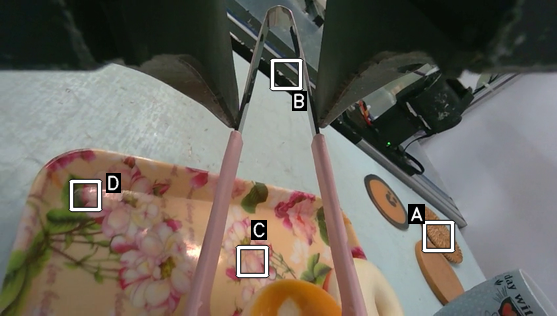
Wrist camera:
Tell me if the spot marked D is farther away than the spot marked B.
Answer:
no
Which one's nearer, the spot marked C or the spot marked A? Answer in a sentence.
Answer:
Comparing how far the spot marked C and the spot marked A are from the camera, the nearer is the spot marked C.
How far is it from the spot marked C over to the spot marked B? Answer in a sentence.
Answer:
Taking depth into account, the spot marked C and the spot marked B are 30.0 cm apart.
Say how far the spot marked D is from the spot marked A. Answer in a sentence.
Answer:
The distance separating the spot marked D and the spot marked A is roughly 44.6 cm.
